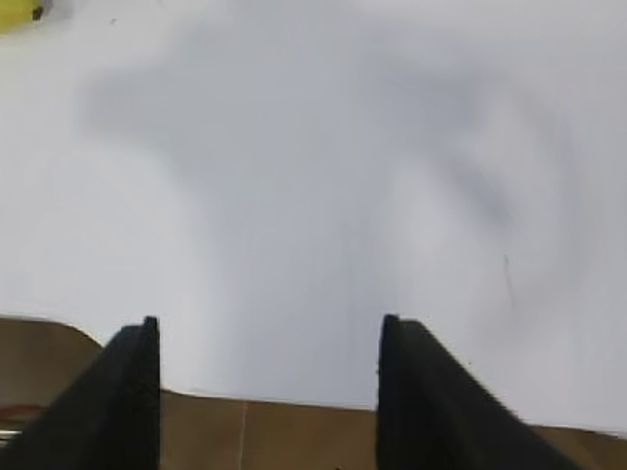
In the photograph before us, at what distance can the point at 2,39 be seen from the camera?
1.068 ft

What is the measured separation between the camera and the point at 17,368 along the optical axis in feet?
3.40

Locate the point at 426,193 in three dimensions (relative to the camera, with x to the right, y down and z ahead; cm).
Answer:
(4.7, -1.8, 32.4)

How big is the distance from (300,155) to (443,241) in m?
0.07

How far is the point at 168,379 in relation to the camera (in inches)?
11.88

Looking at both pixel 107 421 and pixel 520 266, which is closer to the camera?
pixel 107 421

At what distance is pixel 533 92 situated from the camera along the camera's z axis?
1.105 ft

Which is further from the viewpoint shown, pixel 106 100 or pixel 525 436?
pixel 106 100

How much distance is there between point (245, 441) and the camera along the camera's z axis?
105.1cm

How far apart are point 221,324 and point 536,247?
0.440 feet

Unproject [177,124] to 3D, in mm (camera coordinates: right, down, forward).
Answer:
(-58, -47, 323)

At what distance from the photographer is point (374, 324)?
31.1cm

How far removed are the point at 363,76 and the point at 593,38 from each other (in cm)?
10.4

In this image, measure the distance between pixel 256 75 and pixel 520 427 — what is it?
26.3cm

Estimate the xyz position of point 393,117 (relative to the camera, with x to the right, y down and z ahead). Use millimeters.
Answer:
(34, -51, 330)

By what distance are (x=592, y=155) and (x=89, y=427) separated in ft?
0.95

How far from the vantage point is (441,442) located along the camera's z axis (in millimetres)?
87

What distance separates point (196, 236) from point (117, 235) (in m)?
0.03

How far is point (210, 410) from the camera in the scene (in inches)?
41.60

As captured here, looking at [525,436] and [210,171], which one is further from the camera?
[210,171]

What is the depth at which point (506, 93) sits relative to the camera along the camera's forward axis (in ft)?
1.10
